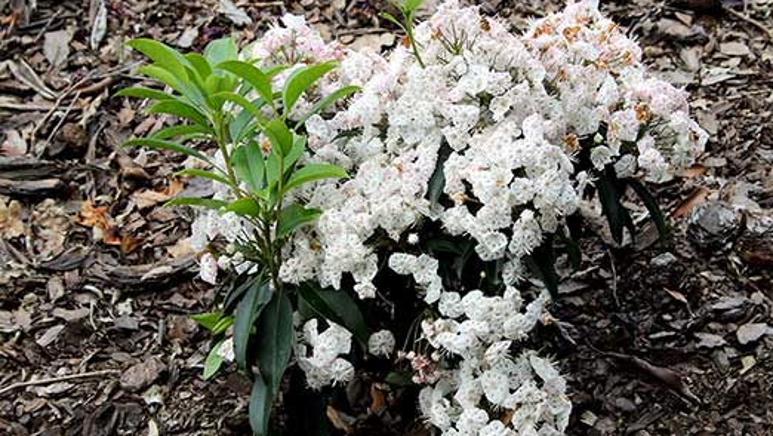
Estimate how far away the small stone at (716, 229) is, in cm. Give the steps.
Edges: (687, 226), (745, 226)
Physical span ≈ 17.8 cm
Span in pixels = 745 − 687 = 58 px
Focal length ≈ 1090 px
Depth = focal length × physical span / span in pixels = 1090 × 17.8 / 58 = 334.5 cm
